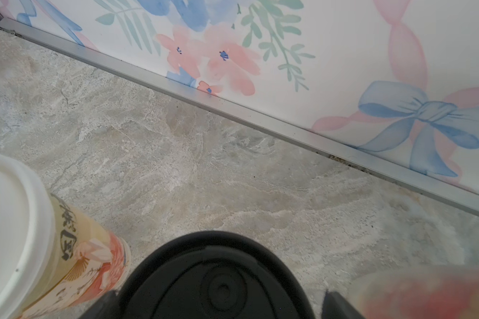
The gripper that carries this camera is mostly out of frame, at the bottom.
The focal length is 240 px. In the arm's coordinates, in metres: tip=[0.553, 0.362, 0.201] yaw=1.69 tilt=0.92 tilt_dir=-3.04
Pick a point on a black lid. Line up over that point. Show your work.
Black lid: pixel (217, 310)
Going straight down, the gripper lands at: (227, 305)
Gap right in the picture ≈ -0.004 m
Gap up in the picture ≈ -0.002 m
Picture right, in the arm's axes = (cos(yaw), sin(yaw)) = (cos(1.69), sin(1.69)) = (-0.119, 0.993)
Picture up, in the arm's axes = (-sin(yaw), cos(yaw)) = (-0.993, -0.119)
Move = gap right × picture right + gap up × picture up = -0.004 × (-0.119, 0.993) + (-0.002) × (-0.993, -0.119) = (0.002, -0.004) m
Goal = tip + move = (0.553, 0.362) + (0.002, -0.004) = (0.555, 0.358) m
Distance to move = √(0.002² + (-0.004)²) = 0.004 m
Already lined up (within 0.02 m)? 0.004 < 0.02, so yes
